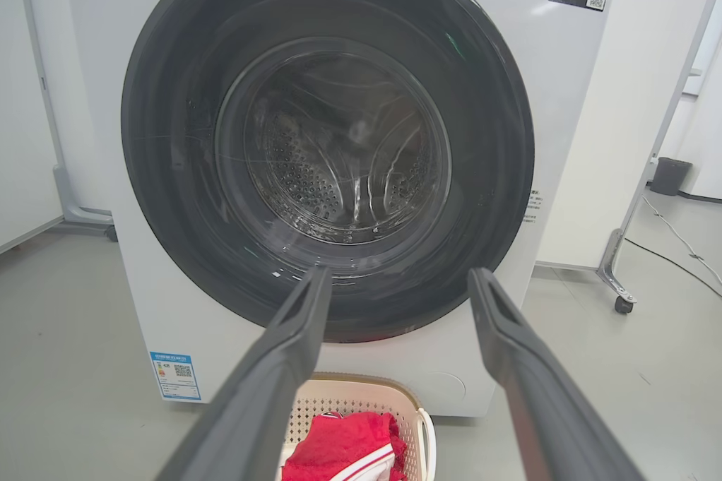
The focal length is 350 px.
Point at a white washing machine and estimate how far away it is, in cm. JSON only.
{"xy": [335, 109], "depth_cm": 41.7}
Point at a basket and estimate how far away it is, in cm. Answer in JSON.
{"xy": [340, 393], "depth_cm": 51.9}
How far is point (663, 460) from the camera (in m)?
0.603
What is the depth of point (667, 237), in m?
1.747
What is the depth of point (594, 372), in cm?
79.9
